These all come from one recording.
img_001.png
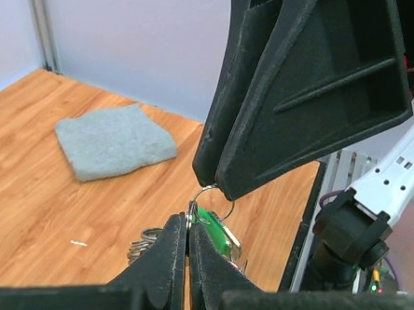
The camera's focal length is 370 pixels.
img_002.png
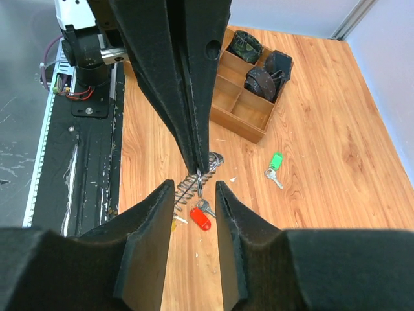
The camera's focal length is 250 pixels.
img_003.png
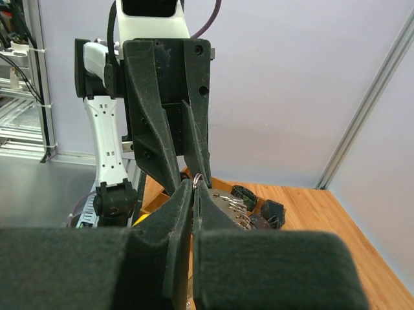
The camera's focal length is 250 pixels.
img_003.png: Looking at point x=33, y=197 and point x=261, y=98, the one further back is point x=261, y=98.
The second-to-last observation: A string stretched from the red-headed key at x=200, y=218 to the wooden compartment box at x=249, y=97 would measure 301 millimeters.
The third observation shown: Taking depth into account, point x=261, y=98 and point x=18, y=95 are 1046 millimeters apart.
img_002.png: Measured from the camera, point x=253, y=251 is 43 millimeters away.
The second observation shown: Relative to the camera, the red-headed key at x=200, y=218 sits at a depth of 472 millimeters.
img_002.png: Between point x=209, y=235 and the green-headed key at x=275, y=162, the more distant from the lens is the green-headed key at x=275, y=162.
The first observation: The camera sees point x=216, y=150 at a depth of 152 millimeters.
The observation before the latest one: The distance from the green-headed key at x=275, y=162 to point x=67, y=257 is 555 millimeters.
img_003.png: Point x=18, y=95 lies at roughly 1098 millimeters from the camera.
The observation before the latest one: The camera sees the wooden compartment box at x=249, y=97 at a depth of 590 millimeters.
